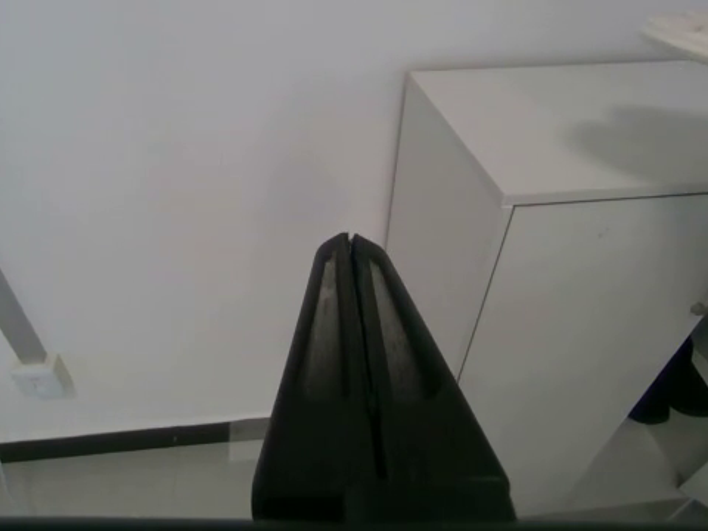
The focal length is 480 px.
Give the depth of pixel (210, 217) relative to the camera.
26.0 inches
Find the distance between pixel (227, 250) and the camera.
27.6 inches
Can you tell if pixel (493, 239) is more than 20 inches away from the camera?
no
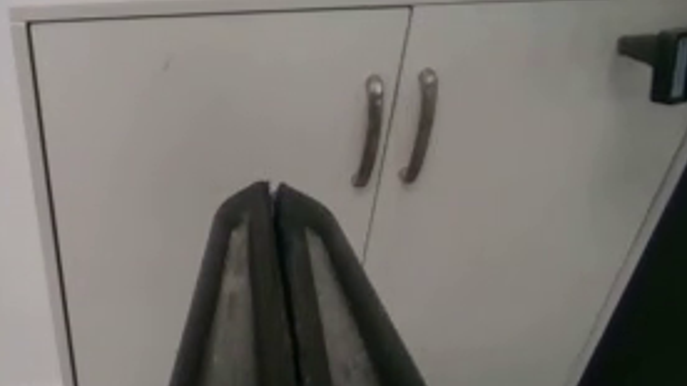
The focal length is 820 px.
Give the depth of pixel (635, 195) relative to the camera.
28.9 inches
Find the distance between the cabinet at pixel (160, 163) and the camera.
22.4 inches
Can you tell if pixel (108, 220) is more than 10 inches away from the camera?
yes
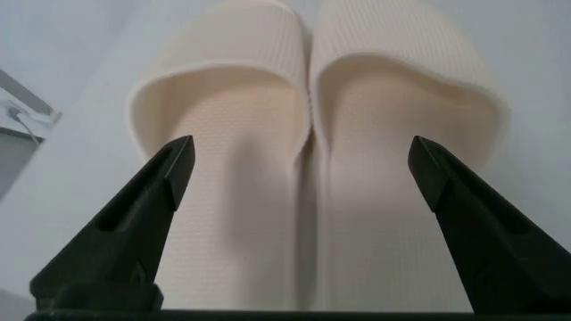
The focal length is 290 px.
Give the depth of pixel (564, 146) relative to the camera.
7.2 inches
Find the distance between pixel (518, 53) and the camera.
8.7 inches
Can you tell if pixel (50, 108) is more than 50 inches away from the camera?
no
